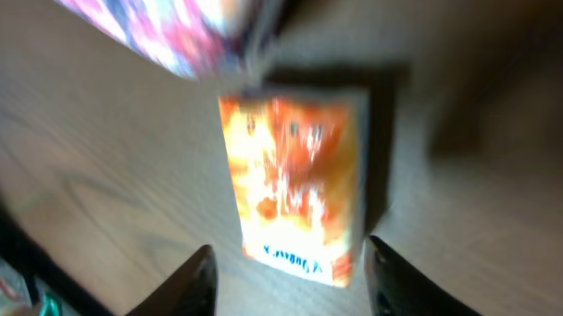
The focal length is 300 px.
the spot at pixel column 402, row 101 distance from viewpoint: 106 mm
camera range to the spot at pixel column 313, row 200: 102 mm
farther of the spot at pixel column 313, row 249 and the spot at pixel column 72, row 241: the spot at pixel column 72, row 241
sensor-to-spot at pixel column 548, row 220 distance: 99 mm
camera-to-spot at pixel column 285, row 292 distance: 175 mm
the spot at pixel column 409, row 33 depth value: 96 mm
